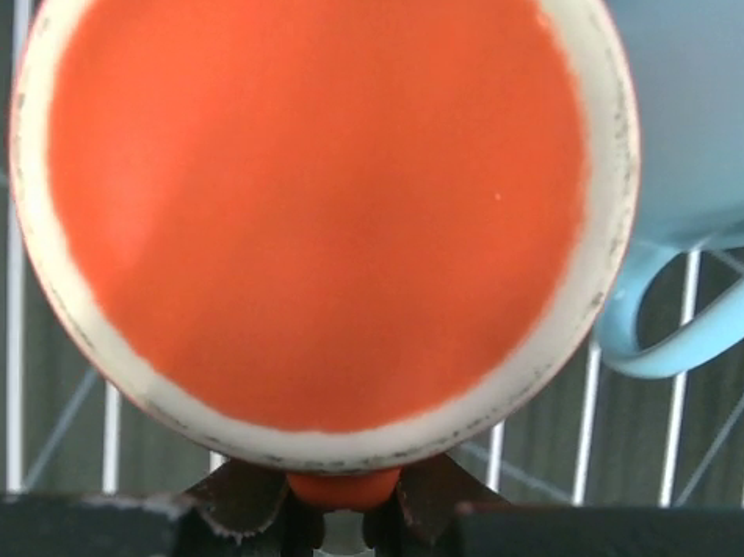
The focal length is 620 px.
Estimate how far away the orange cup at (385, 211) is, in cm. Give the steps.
Physical size ≈ 6.8 cm
Opposite edges: (18, 211), (635, 211)
Size in the image = 635 - 18 = 617 px
Depth = focal length × physical size / size in the image = 620 × 6.8 / 617 = 6.8 cm
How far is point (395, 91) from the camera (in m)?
0.062
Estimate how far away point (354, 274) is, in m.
0.065
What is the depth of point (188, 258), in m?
0.067
